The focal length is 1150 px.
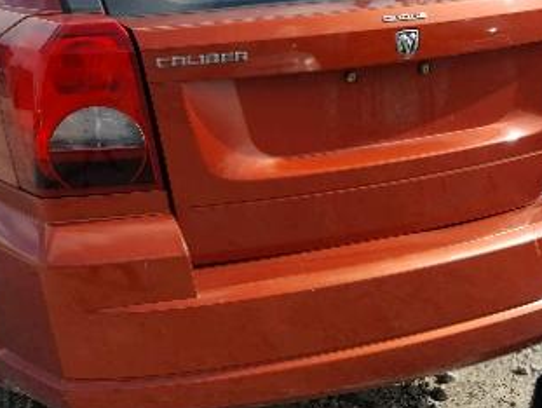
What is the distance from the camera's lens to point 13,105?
2531 mm

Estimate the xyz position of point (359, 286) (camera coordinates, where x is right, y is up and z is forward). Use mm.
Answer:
(203, -189, 2656)

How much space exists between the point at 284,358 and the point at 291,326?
0.25 ft

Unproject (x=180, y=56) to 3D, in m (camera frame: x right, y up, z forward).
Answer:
(-0.20, 0.32, 2.47)

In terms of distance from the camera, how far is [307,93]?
8.62 feet

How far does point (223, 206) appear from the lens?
258 centimetres

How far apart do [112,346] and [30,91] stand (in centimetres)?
59

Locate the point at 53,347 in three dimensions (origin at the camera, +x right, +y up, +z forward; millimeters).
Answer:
(-484, -320, 2552)

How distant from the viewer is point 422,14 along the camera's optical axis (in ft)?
8.86

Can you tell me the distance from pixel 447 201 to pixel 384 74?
0.37m

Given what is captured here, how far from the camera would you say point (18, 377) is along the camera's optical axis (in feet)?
8.87

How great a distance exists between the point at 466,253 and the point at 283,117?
1.87 feet

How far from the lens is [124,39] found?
247 centimetres

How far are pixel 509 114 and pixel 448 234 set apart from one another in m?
0.36

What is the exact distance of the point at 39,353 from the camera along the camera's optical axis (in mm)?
2608

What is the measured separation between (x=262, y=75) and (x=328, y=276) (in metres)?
0.49

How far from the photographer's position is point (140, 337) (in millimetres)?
2530

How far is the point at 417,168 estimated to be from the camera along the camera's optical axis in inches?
109
